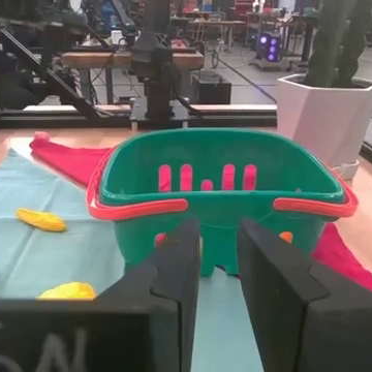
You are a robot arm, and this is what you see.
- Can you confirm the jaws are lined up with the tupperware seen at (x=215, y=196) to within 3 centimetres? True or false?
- false
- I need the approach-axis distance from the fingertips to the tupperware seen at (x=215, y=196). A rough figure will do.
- Around 14 centimetres forward.
